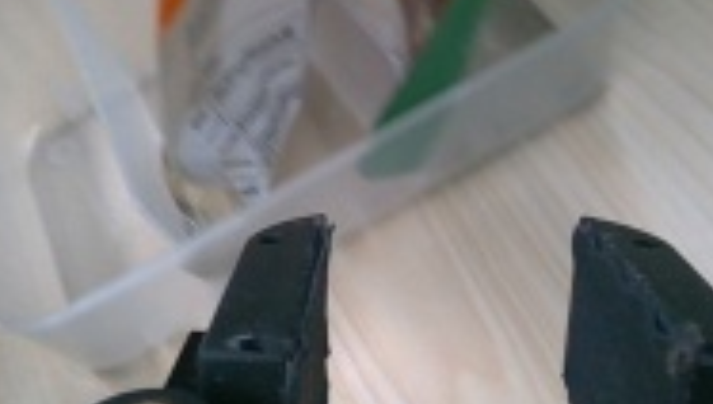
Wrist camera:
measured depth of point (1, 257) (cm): 28.5
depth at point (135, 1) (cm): 33.1
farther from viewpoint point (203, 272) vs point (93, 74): point (93, 74)
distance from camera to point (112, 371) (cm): 28.2
